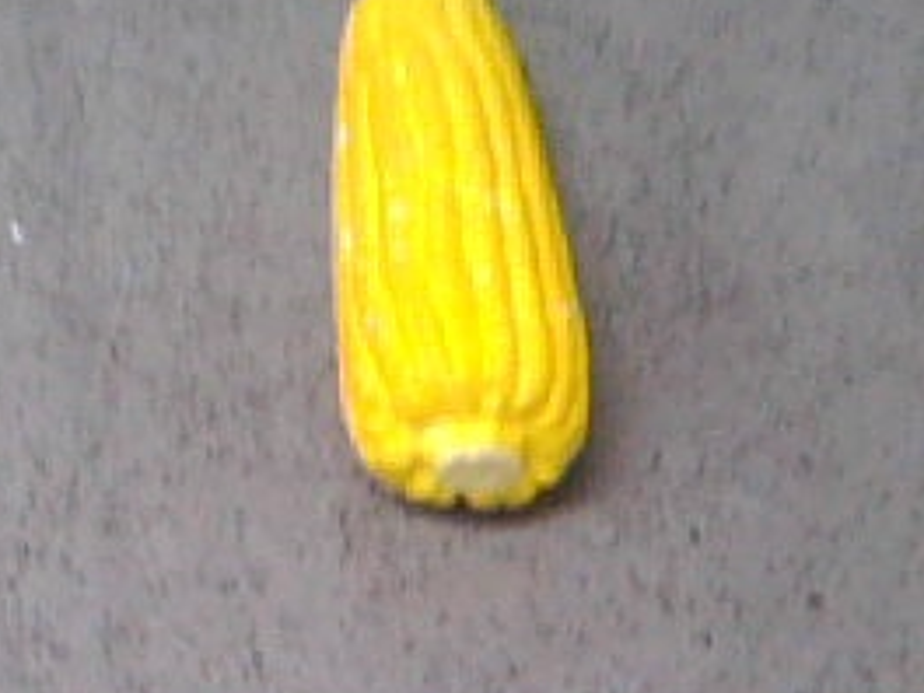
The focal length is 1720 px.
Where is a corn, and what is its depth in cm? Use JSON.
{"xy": [460, 330], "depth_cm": 34.1}
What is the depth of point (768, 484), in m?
0.37
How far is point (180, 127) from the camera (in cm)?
44.9
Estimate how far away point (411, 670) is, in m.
0.34
